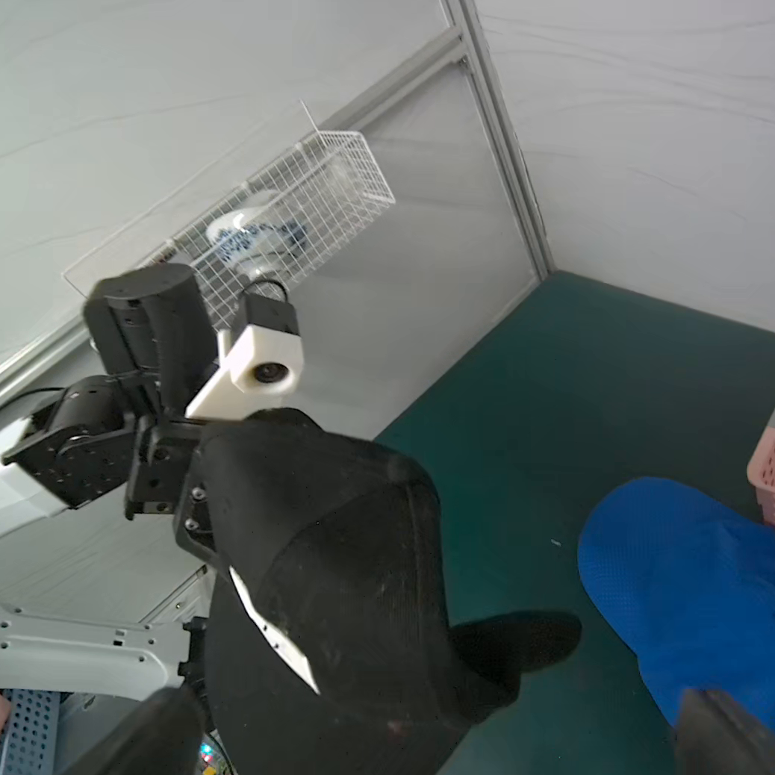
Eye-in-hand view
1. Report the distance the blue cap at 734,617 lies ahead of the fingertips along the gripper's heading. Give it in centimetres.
23.3
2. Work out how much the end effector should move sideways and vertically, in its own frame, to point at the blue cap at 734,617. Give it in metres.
0.237 right and 0.211 down
